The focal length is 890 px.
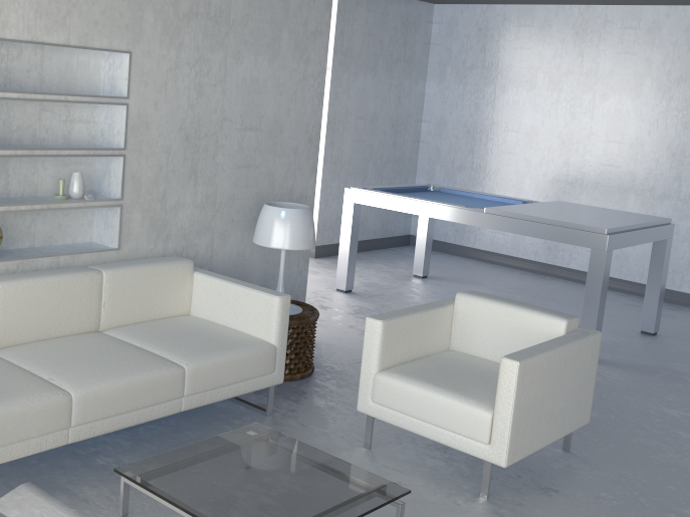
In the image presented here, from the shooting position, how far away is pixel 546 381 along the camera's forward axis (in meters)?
3.77

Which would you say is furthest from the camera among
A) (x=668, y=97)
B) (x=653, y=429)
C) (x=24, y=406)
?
(x=668, y=97)

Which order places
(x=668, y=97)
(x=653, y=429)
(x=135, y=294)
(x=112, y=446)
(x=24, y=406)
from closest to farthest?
(x=24, y=406) → (x=112, y=446) → (x=135, y=294) → (x=653, y=429) → (x=668, y=97)

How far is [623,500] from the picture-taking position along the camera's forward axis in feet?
12.6

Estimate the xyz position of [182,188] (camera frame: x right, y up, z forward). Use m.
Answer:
(-0.86, 0.37, 4.66)

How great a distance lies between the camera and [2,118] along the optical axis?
13.1 feet

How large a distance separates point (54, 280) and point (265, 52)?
73.3 inches

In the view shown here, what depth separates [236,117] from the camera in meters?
4.87

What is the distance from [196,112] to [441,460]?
2.14 m

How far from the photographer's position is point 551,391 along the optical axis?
3.83m

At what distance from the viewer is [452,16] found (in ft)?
29.2

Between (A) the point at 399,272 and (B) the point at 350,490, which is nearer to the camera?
(B) the point at 350,490

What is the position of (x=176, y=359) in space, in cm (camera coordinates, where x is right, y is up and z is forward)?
(-73, -44, 383)

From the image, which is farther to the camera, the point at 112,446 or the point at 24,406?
the point at 112,446

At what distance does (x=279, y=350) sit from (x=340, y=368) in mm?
947

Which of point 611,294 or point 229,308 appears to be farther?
point 611,294

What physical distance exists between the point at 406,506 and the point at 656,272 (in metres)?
3.74

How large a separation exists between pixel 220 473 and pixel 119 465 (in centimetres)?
62

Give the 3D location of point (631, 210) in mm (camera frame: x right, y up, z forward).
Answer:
(2503, 429, 8005)

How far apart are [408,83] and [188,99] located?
467 cm

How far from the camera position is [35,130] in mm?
4143

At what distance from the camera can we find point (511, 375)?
3.56 metres

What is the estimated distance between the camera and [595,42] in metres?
8.05
